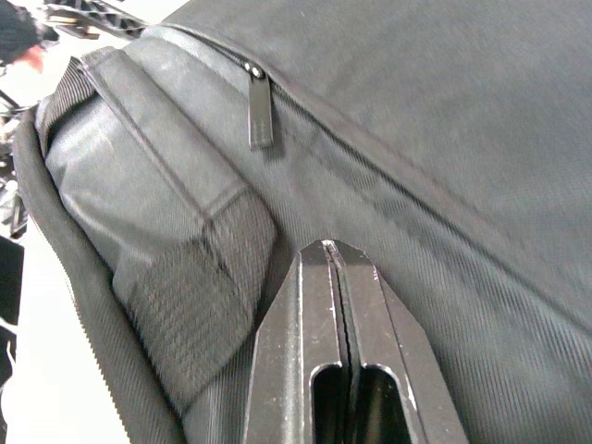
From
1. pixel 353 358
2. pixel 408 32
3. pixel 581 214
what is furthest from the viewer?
pixel 408 32

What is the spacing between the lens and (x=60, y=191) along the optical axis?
15.4 centimetres

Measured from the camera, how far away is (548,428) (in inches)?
2.77

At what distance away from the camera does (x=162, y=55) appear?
0.185 m

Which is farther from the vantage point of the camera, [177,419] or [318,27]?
[318,27]

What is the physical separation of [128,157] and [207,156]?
39 mm

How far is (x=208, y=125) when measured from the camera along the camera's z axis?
0.453 feet

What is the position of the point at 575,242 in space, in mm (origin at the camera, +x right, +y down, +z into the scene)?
(64, 5, 82)

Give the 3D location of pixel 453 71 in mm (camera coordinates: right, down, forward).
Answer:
(50, -47, 113)

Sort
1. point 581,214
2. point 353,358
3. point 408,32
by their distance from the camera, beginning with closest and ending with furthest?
point 353,358 < point 581,214 < point 408,32

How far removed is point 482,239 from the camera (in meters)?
0.087

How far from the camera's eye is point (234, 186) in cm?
11.1

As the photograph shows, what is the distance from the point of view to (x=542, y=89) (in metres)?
0.102

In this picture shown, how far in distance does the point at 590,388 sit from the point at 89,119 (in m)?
0.198

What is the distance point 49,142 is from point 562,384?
0.706 ft

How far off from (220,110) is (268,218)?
0.057 meters

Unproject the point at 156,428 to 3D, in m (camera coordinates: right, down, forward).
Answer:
(-0.033, 0.049, 0.085)

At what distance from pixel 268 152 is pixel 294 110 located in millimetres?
17

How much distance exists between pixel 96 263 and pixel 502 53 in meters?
0.147

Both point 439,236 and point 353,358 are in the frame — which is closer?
point 353,358

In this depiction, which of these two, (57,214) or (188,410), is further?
(57,214)

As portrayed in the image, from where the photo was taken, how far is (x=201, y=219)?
105 millimetres

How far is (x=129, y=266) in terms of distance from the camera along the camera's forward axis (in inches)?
4.34
